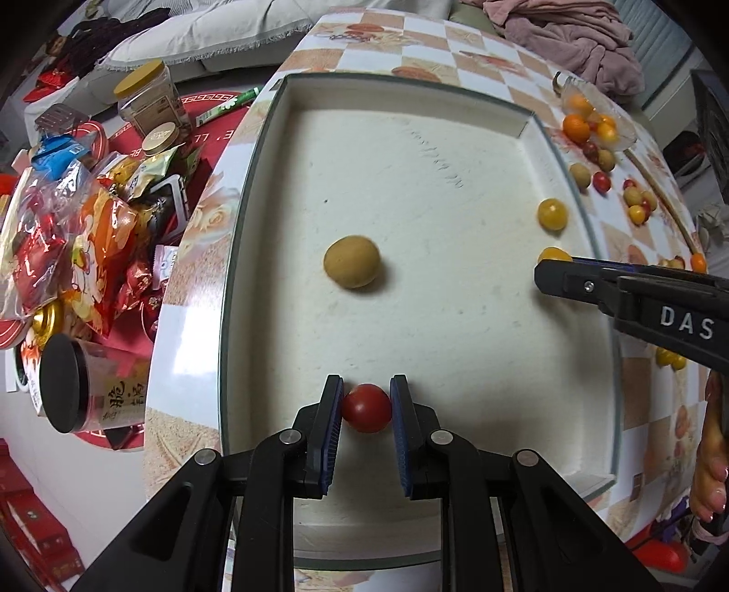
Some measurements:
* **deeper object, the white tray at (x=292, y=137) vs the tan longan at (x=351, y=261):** white tray
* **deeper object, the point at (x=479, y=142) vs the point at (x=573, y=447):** point at (x=479, y=142)
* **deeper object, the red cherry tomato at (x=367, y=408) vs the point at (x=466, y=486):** red cherry tomato at (x=367, y=408)
